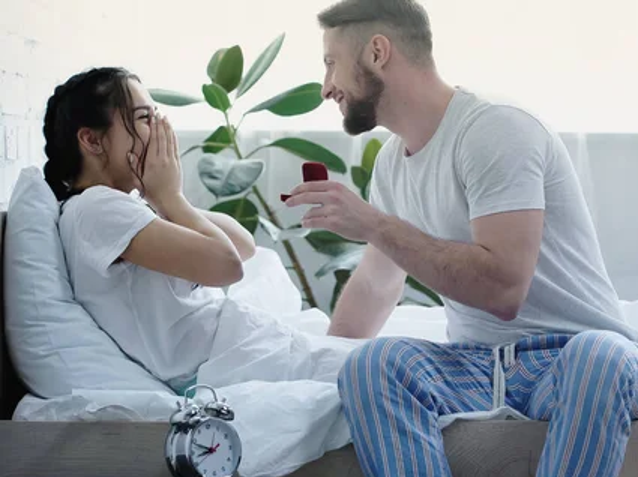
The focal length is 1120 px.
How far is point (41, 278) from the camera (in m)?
1.87
